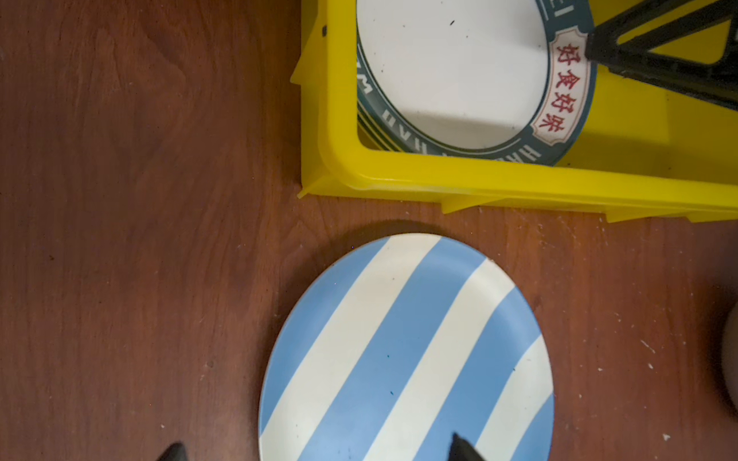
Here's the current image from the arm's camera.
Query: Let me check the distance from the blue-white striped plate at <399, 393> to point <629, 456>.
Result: Best guess: 21.4 cm.
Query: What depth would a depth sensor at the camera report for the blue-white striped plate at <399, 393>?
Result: Depth: 25.1 cm.
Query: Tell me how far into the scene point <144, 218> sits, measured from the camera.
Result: 19.9 cm.
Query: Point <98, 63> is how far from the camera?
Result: 19.7 cm or so.
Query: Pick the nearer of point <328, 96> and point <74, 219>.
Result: Point <328, 96> is closer to the camera.
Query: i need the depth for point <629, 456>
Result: 33.1 cm.
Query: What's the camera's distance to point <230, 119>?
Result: Point <230, 119> sits about 22.5 cm away.
